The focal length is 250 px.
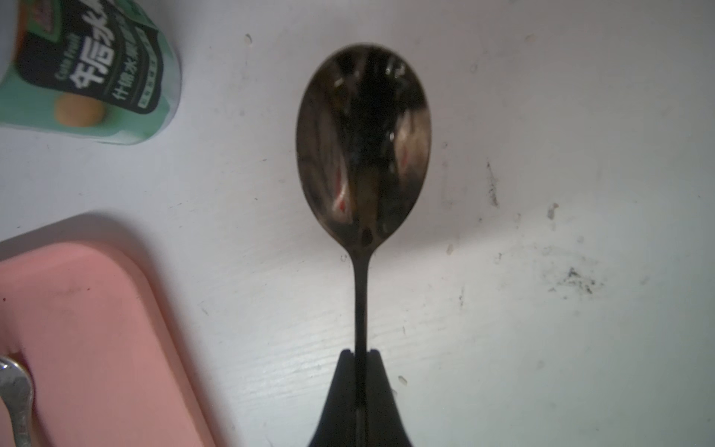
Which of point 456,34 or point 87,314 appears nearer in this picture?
point 456,34

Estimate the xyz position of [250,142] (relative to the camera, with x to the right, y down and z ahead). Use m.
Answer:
(-0.055, -0.037, 0.128)

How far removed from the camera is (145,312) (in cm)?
12.9

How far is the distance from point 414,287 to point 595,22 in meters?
0.145

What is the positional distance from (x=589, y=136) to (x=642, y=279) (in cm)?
7.7

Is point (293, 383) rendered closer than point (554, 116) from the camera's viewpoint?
No

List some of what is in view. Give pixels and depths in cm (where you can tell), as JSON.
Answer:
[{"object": "dark spoon", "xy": [363, 142]}, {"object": "pink tray", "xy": [97, 329], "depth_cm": 14.3}, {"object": "desk", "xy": [542, 155], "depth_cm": 12.5}, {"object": "small green-labelled cup", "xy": [88, 77], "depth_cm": 8.7}]

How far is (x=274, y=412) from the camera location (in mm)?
149

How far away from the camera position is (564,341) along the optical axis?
13.7 centimetres

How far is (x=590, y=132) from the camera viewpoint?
12.3 cm

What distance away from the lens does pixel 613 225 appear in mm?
128

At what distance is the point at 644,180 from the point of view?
12.5cm

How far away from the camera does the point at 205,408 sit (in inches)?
5.86

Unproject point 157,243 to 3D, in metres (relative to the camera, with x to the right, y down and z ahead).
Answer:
(-0.109, 0.011, 0.136)

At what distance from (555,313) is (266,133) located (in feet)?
0.577

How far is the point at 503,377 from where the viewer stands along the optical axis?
141mm

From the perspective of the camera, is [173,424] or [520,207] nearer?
[520,207]

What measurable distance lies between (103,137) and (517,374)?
0.231 meters
